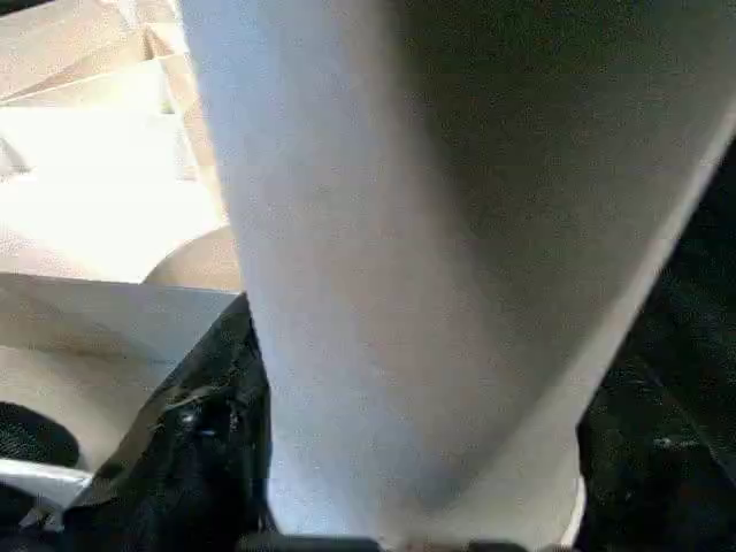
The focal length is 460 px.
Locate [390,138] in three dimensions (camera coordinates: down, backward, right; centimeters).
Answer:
(-1.3, -4.1, 0.2)

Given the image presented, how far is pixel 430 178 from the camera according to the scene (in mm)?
42

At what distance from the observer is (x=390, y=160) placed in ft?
0.137

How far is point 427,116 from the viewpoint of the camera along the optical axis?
3.9 cm

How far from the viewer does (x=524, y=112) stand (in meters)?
0.039

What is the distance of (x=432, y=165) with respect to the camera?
0.137ft

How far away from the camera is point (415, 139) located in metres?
0.041

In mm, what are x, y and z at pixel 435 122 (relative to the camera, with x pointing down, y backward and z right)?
(-14, -40, 6)

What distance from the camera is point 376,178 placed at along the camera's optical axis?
43 mm

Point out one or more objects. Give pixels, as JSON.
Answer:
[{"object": "leg", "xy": [403, 230]}]

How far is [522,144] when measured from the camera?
0.041 metres
